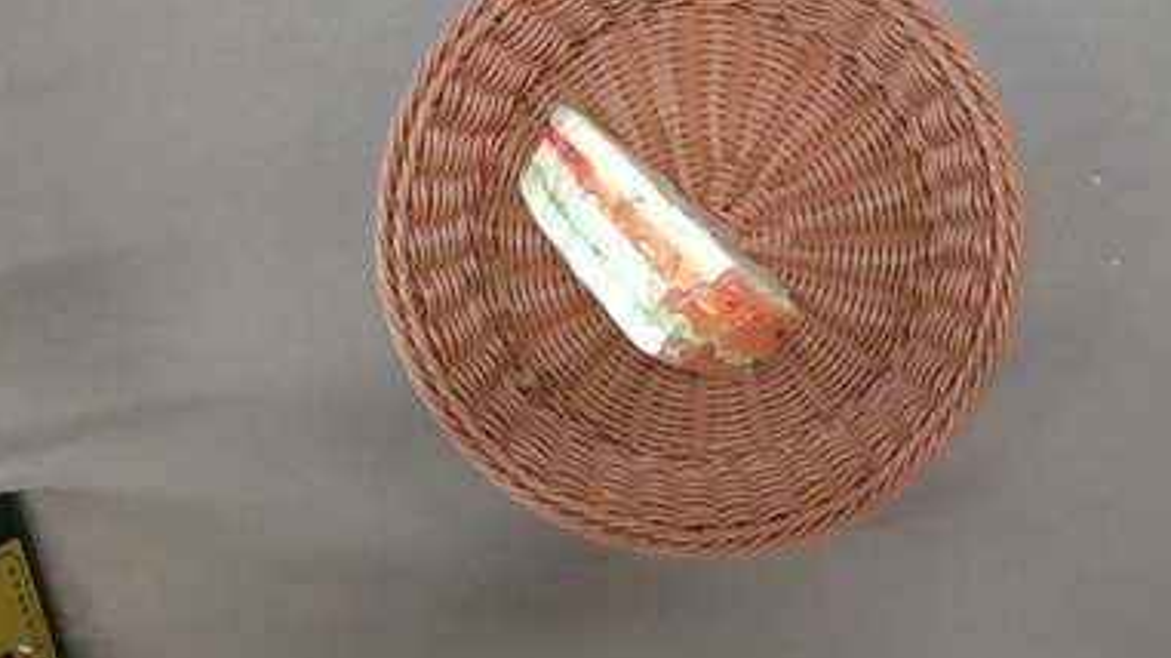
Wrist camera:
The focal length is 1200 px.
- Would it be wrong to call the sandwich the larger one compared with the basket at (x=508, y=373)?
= yes
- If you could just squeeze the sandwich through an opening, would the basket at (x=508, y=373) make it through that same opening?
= no
